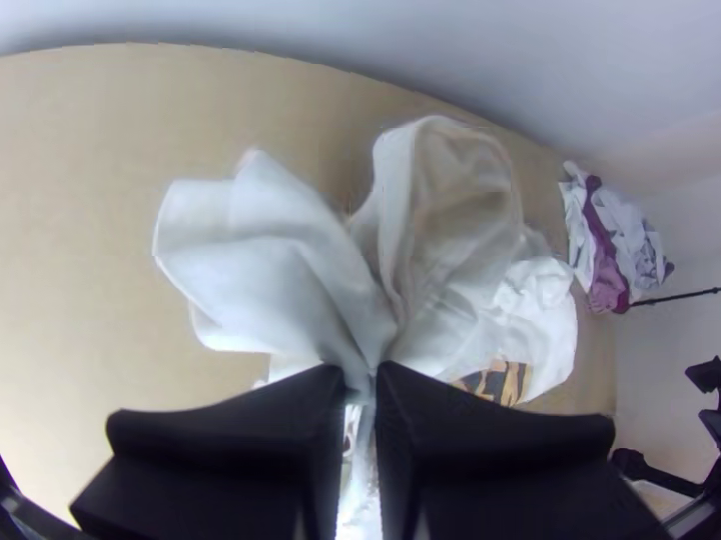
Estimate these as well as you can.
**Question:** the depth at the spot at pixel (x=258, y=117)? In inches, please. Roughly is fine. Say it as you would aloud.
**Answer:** twelve inches

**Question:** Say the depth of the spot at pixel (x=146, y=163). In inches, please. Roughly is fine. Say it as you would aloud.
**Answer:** nine inches

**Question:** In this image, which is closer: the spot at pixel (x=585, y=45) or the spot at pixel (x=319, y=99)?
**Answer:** the spot at pixel (x=319, y=99)

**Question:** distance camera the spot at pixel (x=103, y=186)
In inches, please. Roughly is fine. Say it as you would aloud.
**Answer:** eight inches

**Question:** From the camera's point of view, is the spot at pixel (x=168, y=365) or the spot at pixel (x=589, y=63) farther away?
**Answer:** the spot at pixel (x=589, y=63)

